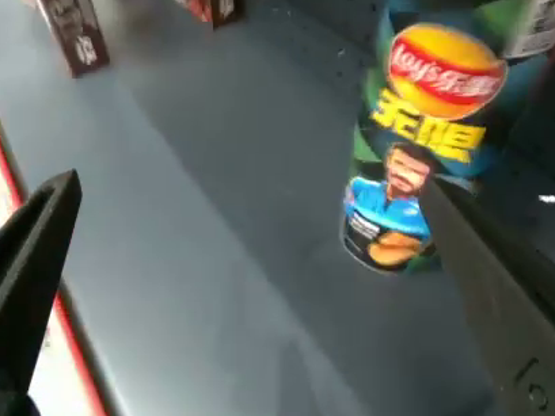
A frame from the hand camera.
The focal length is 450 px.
- deeper of the surface at (240, 129) and the surface at (516, 286): the surface at (240, 129)
- range to the surface at (352, 252): 12.9 inches
- depth reading for the surface at (379, 273): 12.7 inches
